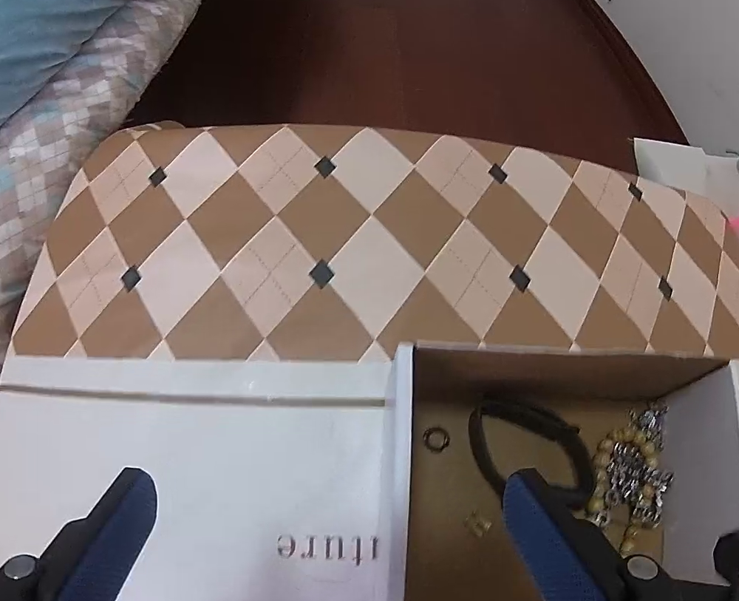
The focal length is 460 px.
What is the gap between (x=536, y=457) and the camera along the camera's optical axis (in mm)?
222

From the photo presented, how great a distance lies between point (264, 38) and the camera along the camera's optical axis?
1105mm

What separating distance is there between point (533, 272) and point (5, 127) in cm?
45.0

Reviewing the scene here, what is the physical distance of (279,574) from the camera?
19.1cm

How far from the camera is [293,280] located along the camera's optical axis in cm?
26.2

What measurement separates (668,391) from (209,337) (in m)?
0.270

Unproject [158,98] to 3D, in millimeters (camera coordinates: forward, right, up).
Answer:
(983, -518, 527)

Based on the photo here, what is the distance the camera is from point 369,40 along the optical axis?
111.4cm

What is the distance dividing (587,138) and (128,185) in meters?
1.072

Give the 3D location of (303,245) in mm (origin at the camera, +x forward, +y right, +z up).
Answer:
(273, -40, 34)

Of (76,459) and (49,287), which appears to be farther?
(49,287)

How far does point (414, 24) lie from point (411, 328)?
124.9 centimetres

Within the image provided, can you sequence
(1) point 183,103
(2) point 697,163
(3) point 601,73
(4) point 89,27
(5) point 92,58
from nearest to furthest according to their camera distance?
(4) point 89,27
(5) point 92,58
(2) point 697,163
(1) point 183,103
(3) point 601,73

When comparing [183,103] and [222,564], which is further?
[183,103]

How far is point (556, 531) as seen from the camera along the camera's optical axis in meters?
0.083

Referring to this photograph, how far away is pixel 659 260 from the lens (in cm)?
28.8

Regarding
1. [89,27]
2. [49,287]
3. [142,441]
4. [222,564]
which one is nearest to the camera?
[222,564]

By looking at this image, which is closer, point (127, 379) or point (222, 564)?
point (222, 564)

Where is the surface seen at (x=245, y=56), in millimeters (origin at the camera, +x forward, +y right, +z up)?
(1063, -314, 664)

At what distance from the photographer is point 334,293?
0.853 feet

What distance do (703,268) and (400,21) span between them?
1.202 meters

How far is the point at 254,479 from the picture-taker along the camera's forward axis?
21.2cm

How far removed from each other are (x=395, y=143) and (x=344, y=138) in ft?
0.122
